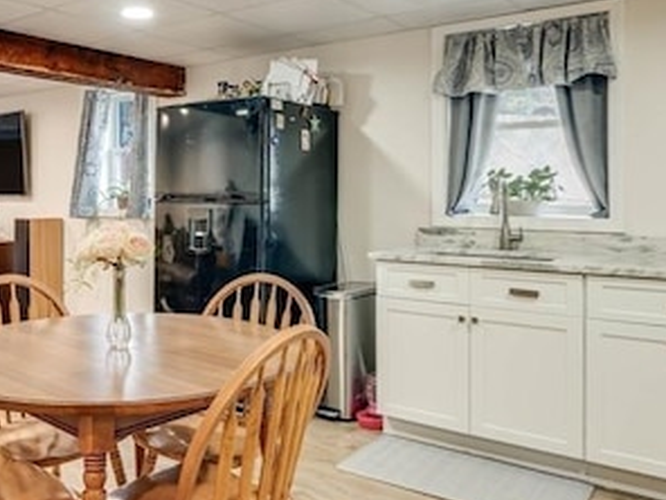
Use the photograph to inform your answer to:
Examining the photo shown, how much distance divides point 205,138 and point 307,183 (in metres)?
0.65

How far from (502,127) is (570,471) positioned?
5.98 ft

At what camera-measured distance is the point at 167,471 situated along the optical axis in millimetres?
1935

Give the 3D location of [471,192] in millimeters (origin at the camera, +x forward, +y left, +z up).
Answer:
(4190, -742, 317)

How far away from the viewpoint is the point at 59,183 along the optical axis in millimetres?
6135

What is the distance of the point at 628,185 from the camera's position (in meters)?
3.75

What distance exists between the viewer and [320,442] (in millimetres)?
3658

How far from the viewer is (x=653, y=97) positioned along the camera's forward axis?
12.1 ft

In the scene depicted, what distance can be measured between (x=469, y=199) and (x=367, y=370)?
1135 mm

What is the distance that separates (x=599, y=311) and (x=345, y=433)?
140 centimetres

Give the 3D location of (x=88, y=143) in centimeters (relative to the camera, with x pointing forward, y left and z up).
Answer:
(581, 209, 92)

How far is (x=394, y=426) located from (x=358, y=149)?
168cm

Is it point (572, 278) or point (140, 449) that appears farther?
point (572, 278)

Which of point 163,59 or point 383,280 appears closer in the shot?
point 383,280

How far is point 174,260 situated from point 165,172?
55cm

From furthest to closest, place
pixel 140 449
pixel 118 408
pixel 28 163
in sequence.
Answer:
pixel 28 163 → pixel 140 449 → pixel 118 408

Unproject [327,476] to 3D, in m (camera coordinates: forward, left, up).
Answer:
(3.20, 0.04, -1.02)

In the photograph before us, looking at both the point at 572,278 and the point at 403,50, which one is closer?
the point at 572,278

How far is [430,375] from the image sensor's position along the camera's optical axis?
365 centimetres

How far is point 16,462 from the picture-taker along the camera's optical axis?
1.87 meters

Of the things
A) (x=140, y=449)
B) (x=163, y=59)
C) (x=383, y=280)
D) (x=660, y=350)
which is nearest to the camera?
(x=140, y=449)

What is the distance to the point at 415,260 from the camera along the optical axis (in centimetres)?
366

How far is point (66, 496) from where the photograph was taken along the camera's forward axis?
1715 millimetres
